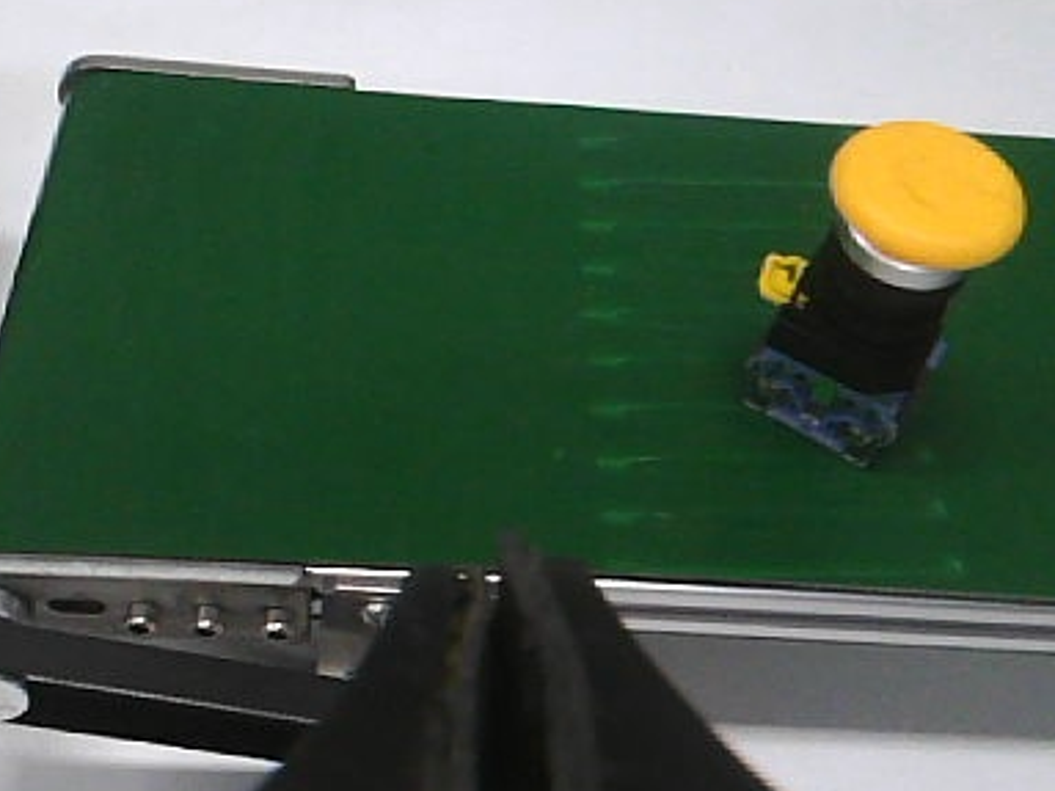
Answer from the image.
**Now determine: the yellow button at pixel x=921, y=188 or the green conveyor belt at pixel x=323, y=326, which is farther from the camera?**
the green conveyor belt

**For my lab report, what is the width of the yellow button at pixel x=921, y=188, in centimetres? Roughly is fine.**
about 4 cm

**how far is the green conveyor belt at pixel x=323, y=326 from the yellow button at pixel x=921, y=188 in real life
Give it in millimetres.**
about 141 mm

